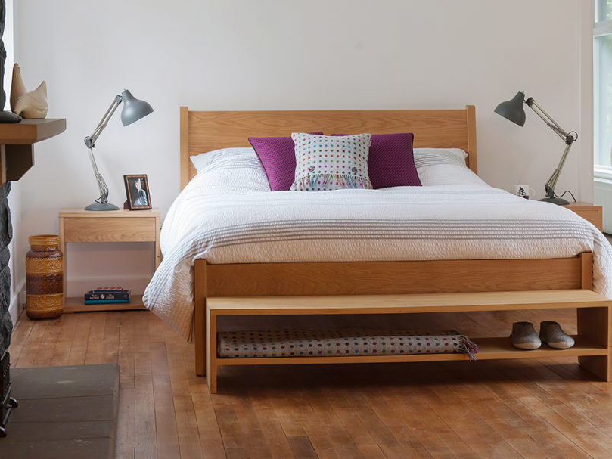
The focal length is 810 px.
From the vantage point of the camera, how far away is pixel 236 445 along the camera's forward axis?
238 centimetres

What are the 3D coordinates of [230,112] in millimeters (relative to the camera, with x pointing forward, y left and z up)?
(4670, 433, 672)

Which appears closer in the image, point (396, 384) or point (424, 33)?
point (396, 384)

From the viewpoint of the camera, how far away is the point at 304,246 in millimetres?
3018

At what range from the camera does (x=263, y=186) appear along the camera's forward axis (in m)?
4.11

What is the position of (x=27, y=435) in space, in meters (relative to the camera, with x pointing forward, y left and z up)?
(2.21, 0.75, -0.56)

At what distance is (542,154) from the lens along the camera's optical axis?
503cm

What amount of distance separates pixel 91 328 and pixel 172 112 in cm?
140

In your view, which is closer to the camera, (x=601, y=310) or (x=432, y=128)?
(x=601, y=310)

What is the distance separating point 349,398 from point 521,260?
89 cm

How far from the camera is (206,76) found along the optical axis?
4.68m

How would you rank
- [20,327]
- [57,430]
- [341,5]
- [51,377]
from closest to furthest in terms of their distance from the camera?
[57,430], [51,377], [20,327], [341,5]

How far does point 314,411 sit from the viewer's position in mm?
2680

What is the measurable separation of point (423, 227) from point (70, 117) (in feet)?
7.79

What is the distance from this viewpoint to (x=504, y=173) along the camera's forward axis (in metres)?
5.03

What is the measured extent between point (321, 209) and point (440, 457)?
3.86 ft

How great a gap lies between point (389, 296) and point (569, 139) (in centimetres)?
212

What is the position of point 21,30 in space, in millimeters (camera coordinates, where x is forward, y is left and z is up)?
(4453, 1549, 1084)

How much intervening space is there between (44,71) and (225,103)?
39.8 inches

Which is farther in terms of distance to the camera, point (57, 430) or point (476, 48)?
point (476, 48)

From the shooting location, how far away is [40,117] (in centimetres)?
219

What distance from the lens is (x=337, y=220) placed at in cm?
305

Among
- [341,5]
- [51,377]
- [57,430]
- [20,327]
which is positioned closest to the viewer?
[57,430]
